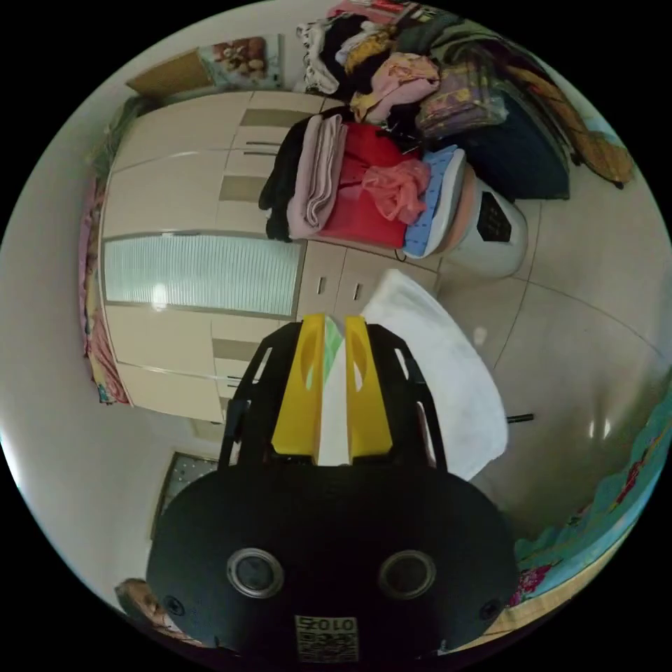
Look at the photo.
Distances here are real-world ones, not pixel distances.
Q: distance between pixel (444, 182) and pixel (209, 454)? Answer in a sentence.
=> The direct distance between pixel (444, 182) and pixel (209, 454) works out to 3.90 m.
Quick one: depth of pixel (300, 313)? Tell me briefly.
=> The range from the camera to pixel (300, 313) is 1.25 m.
So how far away from us is pixel (325, 266) in this picture? Tell me briefly.
=> The picture puts pixel (325, 266) at a depth of 1.13 m.
